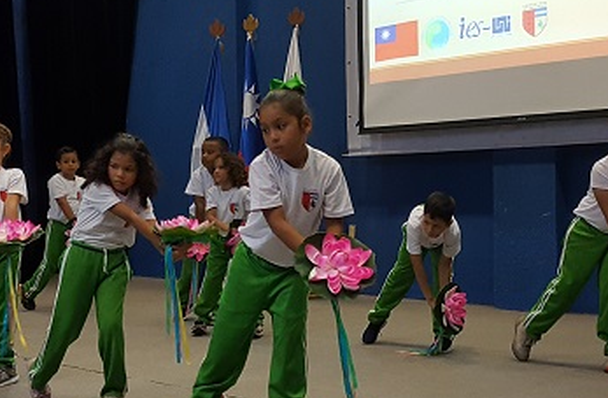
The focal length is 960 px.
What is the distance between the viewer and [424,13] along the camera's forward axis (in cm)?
727

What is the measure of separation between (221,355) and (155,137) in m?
6.66

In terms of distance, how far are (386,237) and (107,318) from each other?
179 inches

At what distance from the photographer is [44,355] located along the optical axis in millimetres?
3583

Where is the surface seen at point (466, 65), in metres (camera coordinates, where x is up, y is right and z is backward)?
(0.96, 1.16, -7.06)

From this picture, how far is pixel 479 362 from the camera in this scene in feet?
15.6

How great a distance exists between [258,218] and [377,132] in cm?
458

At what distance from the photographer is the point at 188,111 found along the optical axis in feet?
30.6

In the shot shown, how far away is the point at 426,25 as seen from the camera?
726 centimetres

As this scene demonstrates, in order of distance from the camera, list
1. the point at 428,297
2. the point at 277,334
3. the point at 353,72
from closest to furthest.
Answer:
the point at 277,334 → the point at 428,297 → the point at 353,72

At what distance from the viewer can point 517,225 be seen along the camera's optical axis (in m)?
7.07

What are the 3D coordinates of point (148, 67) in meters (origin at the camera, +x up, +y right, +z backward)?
(1.35, -1.60, -9.69)

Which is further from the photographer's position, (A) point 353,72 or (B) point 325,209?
(A) point 353,72

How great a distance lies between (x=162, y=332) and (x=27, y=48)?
544 cm

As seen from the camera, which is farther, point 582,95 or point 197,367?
point 582,95

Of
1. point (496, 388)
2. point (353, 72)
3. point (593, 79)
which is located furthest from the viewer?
point (353, 72)

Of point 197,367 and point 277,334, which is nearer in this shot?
point 277,334

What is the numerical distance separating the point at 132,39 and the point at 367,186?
3.30m

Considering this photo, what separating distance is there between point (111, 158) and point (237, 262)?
69cm

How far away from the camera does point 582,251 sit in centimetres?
474

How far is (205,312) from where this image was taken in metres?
5.75

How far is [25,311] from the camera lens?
22.3 ft

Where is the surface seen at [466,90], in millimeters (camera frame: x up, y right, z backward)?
(786, 1168, -7087)
